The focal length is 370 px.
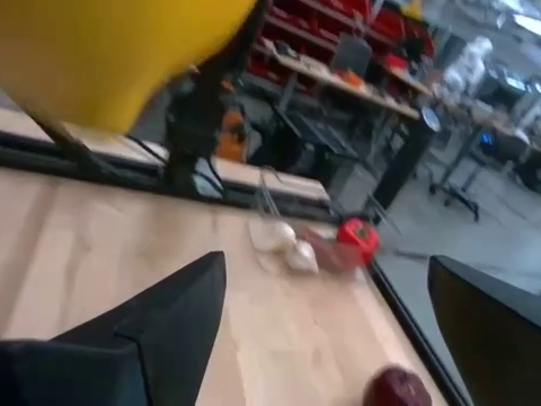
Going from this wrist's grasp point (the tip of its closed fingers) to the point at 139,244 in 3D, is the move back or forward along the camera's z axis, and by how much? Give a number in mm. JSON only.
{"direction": "forward", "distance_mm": 426}

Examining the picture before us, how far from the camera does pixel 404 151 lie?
2.043 metres

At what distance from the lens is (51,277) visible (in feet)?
1.437

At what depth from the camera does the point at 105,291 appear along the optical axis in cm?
45.0

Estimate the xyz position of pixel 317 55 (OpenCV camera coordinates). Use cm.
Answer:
(47.8, -149.2, 369.2)

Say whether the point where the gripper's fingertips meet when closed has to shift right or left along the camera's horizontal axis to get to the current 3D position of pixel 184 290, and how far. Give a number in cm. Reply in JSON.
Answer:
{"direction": "left", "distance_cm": 3.6}

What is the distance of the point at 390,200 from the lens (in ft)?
7.094

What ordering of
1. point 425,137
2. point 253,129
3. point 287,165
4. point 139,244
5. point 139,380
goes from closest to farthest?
point 139,380, point 139,244, point 425,137, point 287,165, point 253,129

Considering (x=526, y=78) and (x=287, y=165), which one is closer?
(x=287, y=165)

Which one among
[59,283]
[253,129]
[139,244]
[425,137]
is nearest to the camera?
[59,283]

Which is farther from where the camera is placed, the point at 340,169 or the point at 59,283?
the point at 340,169

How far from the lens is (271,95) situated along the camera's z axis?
3.586 metres

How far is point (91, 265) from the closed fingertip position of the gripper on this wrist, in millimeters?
443

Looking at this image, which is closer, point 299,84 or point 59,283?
point 59,283

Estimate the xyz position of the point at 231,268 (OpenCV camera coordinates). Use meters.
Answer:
(-0.058, 0.101, 0.566)

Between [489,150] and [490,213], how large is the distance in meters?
0.771

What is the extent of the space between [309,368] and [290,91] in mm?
3251

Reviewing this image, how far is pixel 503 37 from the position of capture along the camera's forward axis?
415.8 cm

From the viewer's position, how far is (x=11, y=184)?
54.0cm

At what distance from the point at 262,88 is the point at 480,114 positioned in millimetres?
2217

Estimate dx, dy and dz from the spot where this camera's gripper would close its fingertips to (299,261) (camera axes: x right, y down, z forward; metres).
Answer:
(0.030, 0.076, 0.490)

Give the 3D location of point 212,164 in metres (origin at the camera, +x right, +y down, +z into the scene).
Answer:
(-0.109, -0.074, 0.708)

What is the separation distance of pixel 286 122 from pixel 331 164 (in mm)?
410

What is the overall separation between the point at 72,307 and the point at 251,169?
20.16 inches

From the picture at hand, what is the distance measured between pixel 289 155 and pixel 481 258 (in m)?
2.025

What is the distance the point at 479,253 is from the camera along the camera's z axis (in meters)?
3.163

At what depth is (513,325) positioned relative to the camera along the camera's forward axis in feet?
0.217
